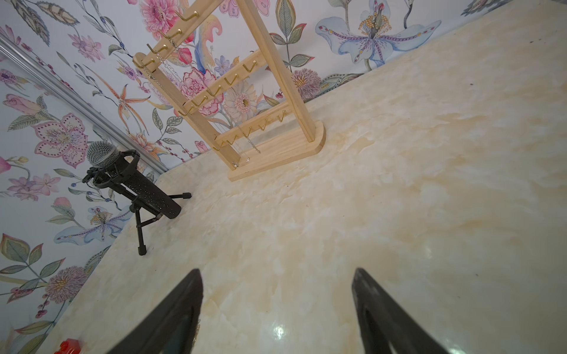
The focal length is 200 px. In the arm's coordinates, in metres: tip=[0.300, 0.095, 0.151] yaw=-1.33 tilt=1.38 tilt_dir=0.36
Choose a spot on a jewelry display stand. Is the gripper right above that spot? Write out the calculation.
Jewelry display stand: at (296, 144)
Going straight down, the gripper lands at: (365, 349)
Gap right in the image ≈ -0.033 m
Gap up in the image ≈ 0.303 m
Image right, in the arm's axes = (cos(yaw), sin(yaw)) = (cos(-1.33), sin(-1.33)) = (0.238, -0.971)
Image up, in the arm's axes = (-sin(yaw), cos(yaw)) = (0.971, 0.238)
Move = gap right × image right + gap up × image up = -0.033 × (0.238, -0.971) + 0.303 × (0.971, 0.238) = (0.286, 0.104) m
New position = tip + move = (0.300, 0.095) + (0.286, 0.104) = (0.586, 0.199) m
Distance to move = √(0.286² + 0.104²) = 0.304 m
Lined up (within 0.02 m)? 0.304 ≥ 0.02, so no
